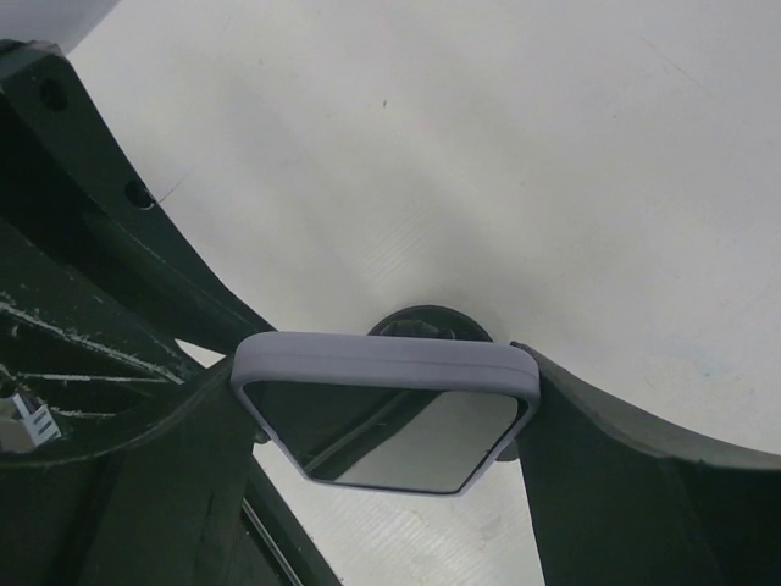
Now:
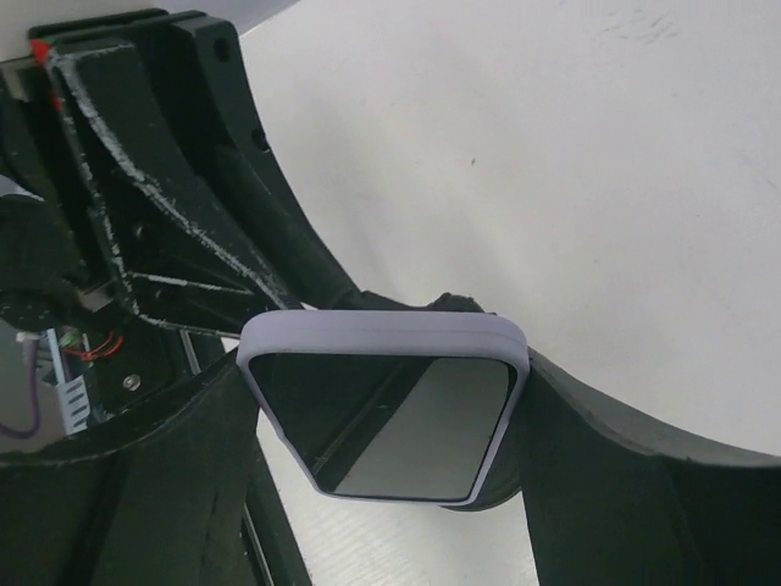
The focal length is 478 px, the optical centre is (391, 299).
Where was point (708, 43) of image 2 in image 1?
out of view
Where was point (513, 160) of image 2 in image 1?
[423, 94]
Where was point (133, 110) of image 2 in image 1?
out of view
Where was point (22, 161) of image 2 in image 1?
moved
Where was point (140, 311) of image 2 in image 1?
moved
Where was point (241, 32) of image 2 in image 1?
[109, 4]
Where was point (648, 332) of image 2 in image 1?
[583, 244]
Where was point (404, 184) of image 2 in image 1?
[319, 142]
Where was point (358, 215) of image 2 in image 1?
[280, 184]
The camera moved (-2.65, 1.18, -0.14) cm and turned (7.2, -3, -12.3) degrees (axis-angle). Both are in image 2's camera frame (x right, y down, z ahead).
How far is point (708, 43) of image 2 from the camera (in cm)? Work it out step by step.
Match in image 1: out of view, so can't triangulate
Depth ≈ 40.1 cm
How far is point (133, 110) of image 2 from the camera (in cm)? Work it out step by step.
Match in image 1: out of view, so can't triangulate
Depth ≈ 13.5 cm
